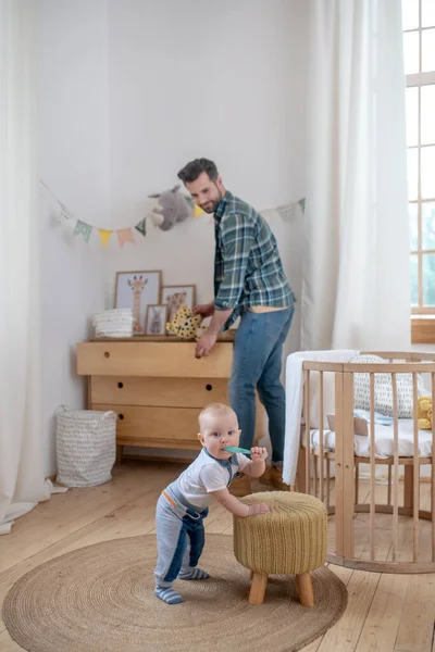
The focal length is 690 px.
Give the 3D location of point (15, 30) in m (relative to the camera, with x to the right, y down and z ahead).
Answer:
(-0.79, -1.16, 2.71)

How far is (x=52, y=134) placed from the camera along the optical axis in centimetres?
324

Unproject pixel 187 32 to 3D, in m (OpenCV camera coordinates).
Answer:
(-0.16, -1.53, 3.58)

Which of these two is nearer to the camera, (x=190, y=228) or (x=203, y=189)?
(x=203, y=189)

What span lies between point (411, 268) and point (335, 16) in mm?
1221

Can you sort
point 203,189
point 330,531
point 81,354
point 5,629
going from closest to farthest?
point 5,629 → point 330,531 → point 203,189 → point 81,354

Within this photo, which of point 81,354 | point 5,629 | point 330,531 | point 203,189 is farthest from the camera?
point 81,354

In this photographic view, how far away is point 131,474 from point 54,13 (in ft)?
7.28

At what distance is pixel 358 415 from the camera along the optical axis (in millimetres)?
2223

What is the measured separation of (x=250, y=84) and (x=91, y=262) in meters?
1.21

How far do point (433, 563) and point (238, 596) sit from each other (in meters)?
0.60

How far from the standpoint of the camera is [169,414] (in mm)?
3332

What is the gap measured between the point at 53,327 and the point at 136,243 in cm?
71

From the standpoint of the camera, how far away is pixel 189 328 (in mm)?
3201

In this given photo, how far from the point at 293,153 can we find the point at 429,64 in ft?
2.54

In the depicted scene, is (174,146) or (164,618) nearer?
(164,618)

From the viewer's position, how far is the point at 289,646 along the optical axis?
1550mm

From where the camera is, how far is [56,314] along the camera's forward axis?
3287 millimetres

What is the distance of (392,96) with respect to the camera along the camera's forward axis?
3070 millimetres

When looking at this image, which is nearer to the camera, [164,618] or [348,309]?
[164,618]

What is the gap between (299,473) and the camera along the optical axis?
2.52 metres

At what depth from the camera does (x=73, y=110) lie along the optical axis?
134 inches

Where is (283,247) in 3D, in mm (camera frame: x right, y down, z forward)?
(326, -390, 3418)
